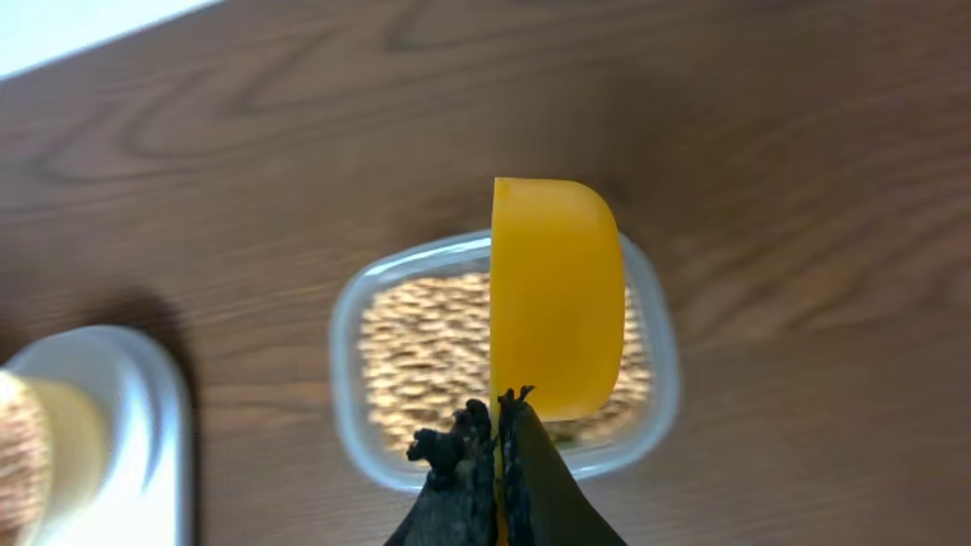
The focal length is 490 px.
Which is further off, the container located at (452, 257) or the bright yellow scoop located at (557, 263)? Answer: The more distant is the container.
